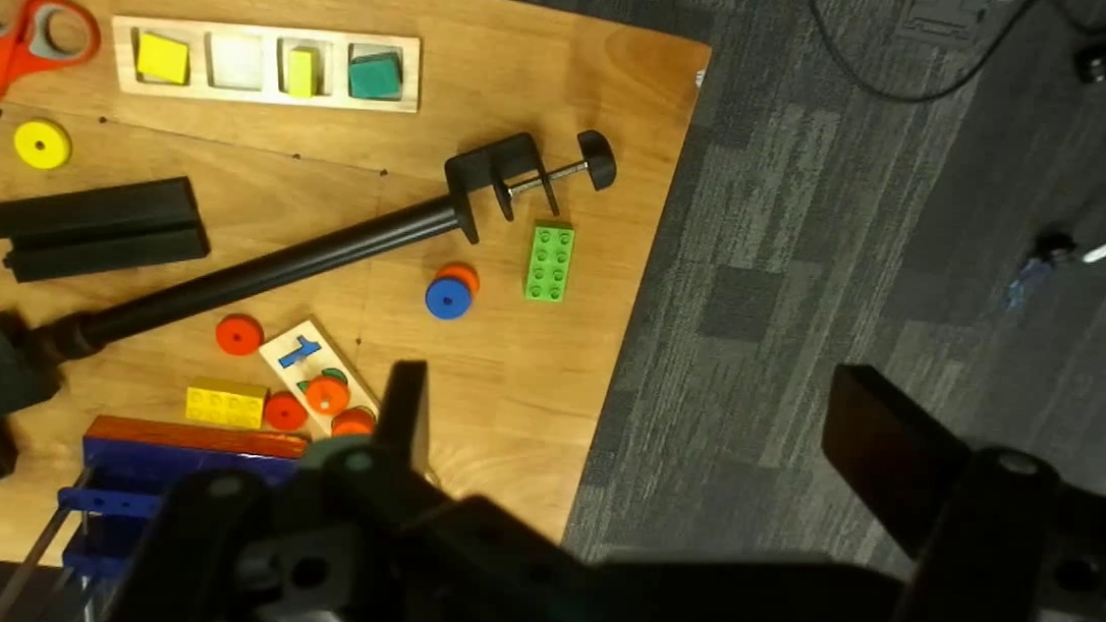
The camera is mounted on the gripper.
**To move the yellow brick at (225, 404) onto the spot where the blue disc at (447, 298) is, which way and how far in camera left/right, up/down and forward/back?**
19.5 cm to the right, then 9.3 cm up, then 3.3 cm back.

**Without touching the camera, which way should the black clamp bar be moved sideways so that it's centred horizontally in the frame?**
Right.

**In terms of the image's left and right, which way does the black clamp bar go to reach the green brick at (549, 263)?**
Right.

